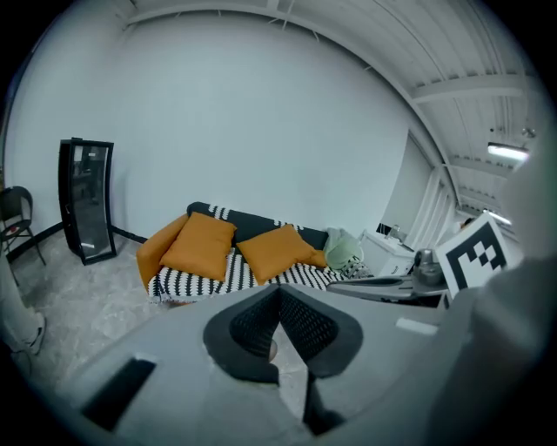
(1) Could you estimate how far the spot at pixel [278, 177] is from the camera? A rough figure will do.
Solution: As far as I can tell, the spot at pixel [278, 177] is 115 cm from the camera.
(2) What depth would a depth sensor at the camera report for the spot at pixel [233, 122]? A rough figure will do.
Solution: The distance from the camera to the spot at pixel [233, 122] is 91 cm.
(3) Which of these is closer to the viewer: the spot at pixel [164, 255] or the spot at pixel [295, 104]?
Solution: Out of the spot at pixel [164, 255] and the spot at pixel [295, 104], closest to the camera is the spot at pixel [164, 255].
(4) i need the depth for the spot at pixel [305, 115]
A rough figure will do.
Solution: The spot at pixel [305, 115] has a depth from the camera of 99 cm.
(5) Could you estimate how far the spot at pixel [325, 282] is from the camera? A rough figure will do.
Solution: The spot at pixel [325, 282] lies at roughly 102 cm from the camera.
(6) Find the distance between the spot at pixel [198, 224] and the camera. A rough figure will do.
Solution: The spot at pixel [198, 224] has a depth from the camera of 91 cm.
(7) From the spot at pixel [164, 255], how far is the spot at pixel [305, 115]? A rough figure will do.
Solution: Going straight from the spot at pixel [164, 255] to the spot at pixel [305, 115] covers 153 cm.
